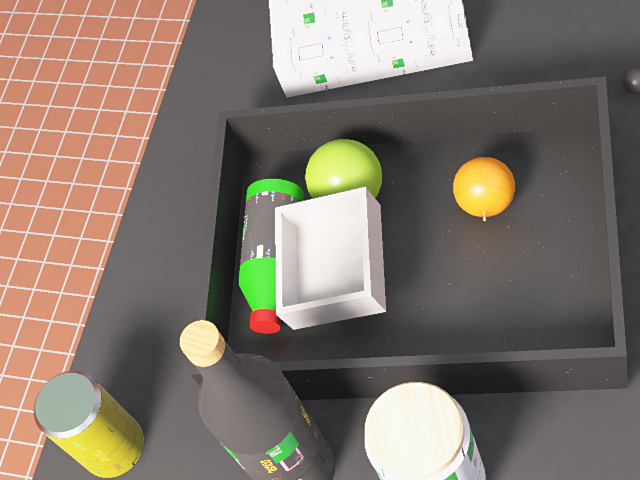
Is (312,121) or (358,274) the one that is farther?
(312,121)

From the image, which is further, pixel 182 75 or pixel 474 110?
pixel 182 75

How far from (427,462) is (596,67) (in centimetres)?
52.8

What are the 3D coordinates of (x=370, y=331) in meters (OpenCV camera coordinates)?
(0.050, 0.091, 1.217)

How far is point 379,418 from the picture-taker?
3.338 ft

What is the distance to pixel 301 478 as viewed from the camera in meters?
1.095

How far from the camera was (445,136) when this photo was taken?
1.304m

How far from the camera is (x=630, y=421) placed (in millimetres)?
1118

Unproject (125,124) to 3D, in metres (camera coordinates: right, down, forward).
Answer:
(-0.384, -0.228, 2.427)

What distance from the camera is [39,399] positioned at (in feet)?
3.696

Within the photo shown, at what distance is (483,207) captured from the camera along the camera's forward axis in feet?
3.979

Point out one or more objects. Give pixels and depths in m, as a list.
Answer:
- jar (421, 436): 1.002 m

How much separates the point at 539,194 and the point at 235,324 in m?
0.337

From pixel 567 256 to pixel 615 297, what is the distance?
4.62 inches

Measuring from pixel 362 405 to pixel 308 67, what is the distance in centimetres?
38.5

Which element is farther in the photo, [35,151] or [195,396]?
[35,151]

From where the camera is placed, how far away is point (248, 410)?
97.5 cm

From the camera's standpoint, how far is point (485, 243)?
4.054 feet
